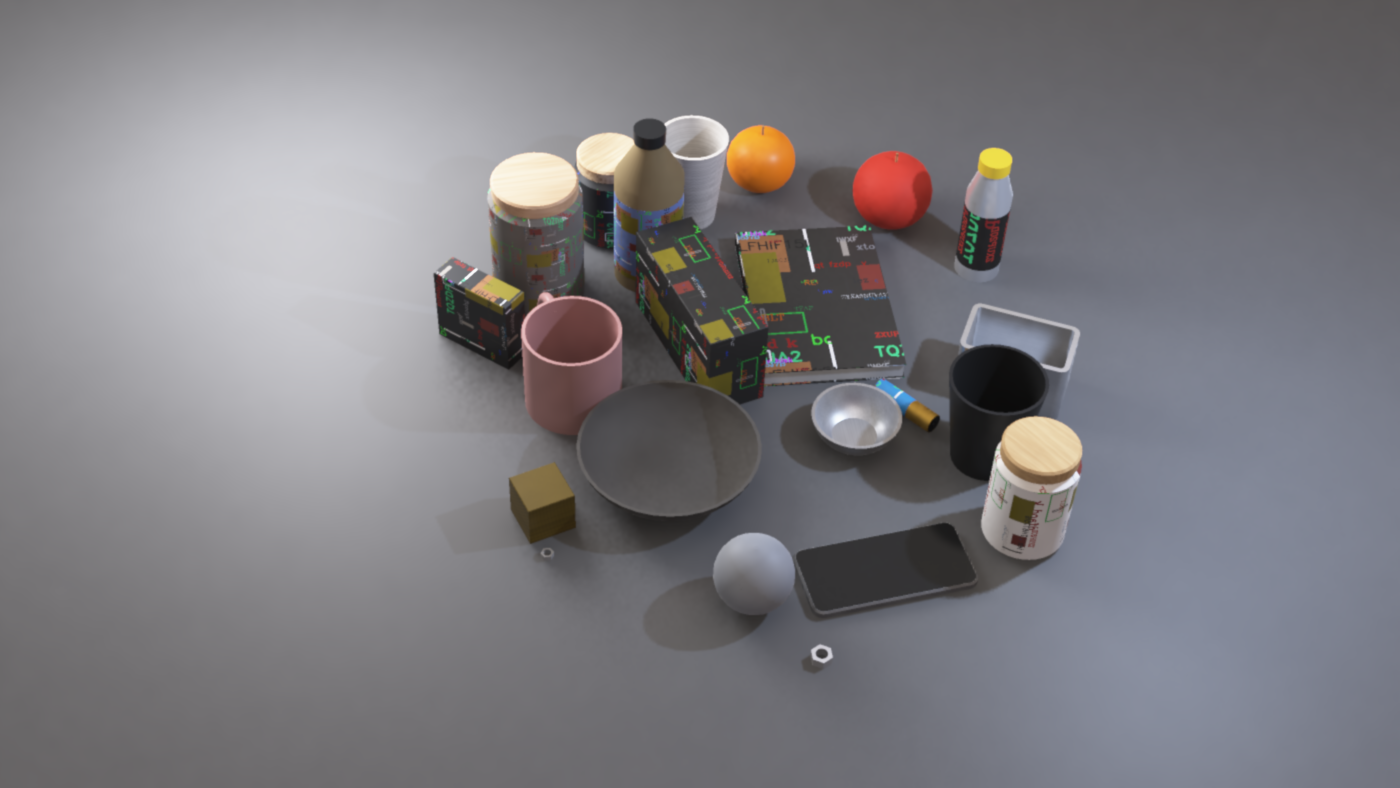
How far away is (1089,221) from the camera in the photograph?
191.8 cm

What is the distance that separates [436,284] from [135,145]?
44.0 cm

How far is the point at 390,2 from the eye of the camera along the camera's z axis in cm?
214.9

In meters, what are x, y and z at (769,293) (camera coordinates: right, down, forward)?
(0.066, -0.095, 1.804)

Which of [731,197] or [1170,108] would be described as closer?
[731,197]

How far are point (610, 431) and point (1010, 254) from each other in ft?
1.54

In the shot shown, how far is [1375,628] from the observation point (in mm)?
1568

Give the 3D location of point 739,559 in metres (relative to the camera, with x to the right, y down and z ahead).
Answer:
(0.032, 0.132, 1.519)

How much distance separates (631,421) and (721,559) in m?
0.21

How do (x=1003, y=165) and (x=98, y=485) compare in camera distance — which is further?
(x=1003, y=165)

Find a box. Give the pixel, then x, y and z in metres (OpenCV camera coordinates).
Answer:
[480, 312], at (-0.198, -0.074, 1.717)

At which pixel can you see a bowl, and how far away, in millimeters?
(669,449), 1679 millimeters

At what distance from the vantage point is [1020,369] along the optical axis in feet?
5.42

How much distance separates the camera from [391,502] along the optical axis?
5.356ft

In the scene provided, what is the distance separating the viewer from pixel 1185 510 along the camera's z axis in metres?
1.65

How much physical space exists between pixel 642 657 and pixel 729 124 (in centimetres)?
69.8

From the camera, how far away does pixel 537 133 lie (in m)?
1.99

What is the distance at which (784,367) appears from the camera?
173.5cm
